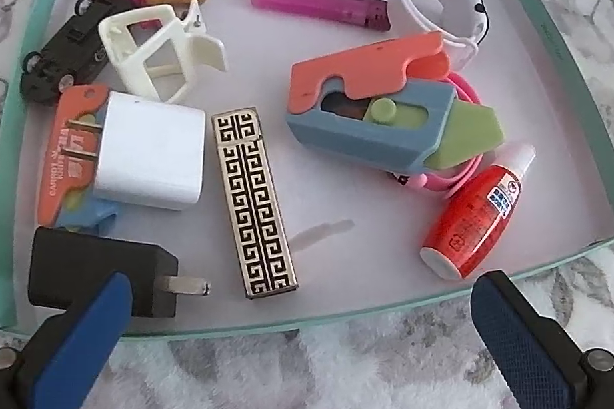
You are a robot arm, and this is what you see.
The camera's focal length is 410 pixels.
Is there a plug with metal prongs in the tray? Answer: Yes, there are plugs with metal prongs in the tray.
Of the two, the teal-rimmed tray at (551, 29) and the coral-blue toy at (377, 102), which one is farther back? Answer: the teal-rimmed tray
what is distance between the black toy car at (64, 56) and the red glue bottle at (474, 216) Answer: 8.2 inches
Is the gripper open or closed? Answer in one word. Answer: Open
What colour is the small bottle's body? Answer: Bright red
